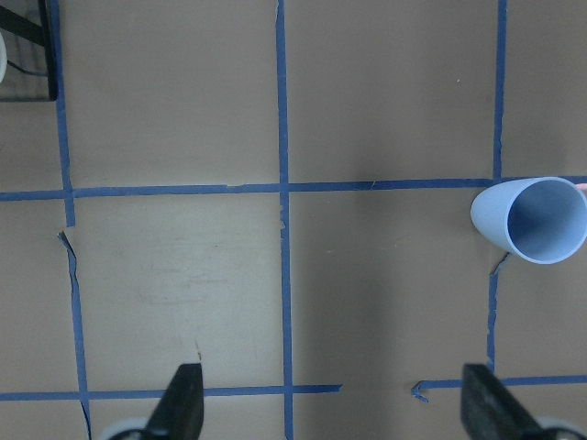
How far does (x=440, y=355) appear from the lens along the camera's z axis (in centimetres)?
49.9

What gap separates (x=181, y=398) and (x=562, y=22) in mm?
540

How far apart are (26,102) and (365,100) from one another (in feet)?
1.207

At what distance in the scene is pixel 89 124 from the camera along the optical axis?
1.518ft

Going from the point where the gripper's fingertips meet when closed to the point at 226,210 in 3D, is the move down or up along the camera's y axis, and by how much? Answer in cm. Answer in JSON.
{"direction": "up", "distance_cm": 7.0}

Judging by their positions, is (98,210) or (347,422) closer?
(98,210)

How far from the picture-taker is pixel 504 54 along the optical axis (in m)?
0.464

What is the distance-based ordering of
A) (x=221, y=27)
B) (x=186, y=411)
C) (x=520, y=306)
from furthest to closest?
(x=520, y=306) → (x=221, y=27) → (x=186, y=411)

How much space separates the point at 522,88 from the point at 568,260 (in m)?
0.205

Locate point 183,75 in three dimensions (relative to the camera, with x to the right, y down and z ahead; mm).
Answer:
(-121, -158, 459)

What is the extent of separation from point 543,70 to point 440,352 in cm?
33.8

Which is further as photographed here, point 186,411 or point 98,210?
point 98,210

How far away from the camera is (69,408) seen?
498 mm

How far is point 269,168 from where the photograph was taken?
1.549ft

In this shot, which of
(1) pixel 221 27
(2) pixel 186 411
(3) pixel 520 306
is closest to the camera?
(2) pixel 186 411

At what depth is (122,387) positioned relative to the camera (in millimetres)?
496

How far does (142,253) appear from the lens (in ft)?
1.572

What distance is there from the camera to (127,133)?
0.465 metres

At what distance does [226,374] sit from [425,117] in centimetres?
37.0

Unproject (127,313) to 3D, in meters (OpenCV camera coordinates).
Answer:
(-0.193, 0.105, 0.487)

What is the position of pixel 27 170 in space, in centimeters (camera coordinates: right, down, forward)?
(-29.5, -5.7, 46.6)

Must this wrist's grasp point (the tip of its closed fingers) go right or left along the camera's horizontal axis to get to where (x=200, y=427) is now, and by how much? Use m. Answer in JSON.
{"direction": "left", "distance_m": 0.045}

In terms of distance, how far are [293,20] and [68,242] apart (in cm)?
34.8

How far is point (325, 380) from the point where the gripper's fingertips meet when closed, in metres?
0.364

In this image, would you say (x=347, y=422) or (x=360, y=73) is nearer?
(x=360, y=73)

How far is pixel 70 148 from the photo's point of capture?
46.5 cm

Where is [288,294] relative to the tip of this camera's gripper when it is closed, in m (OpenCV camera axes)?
(-0.021, 0.026, 0.328)
